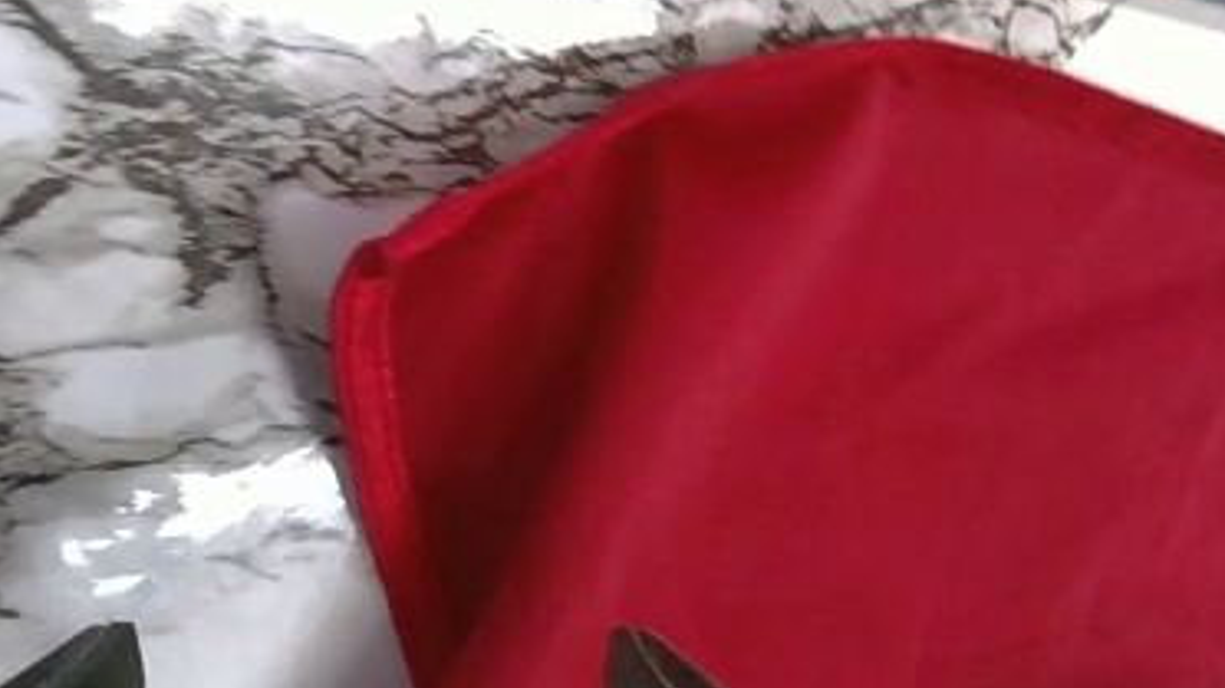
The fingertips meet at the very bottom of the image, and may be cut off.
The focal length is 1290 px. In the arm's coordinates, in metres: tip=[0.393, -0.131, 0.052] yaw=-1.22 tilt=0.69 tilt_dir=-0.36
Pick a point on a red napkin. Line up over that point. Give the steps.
Red napkin: at (1012, 419)
Where the gripper would land: (260, 553)
Gap right in the image ≈ 0.149 m
Gap up in the image ≈ -0.003 m
Image right, in the arm's axes = (cos(yaw), sin(yaw)) = (cos(-1.22), sin(-1.22)) = (0.344, -0.939)
Image up, in the arm's axes = (-sin(yaw), cos(yaw)) = (0.939, 0.344)
Move = gap right * image right + gap up * image up = 0.149 * (0.344, -0.939) + (-0.003) * (0.939, 0.344) = (0.048, -0.141) m
New position = tip + move = (0.393, -0.131) + (0.048, -0.141) = (0.441, -0.272) m
Distance to move = sqrt(0.048^2 + (-0.141)^2) = 0.149 m
Lined up already (within 0.02 m)? 0.149 >= 0.02, so no
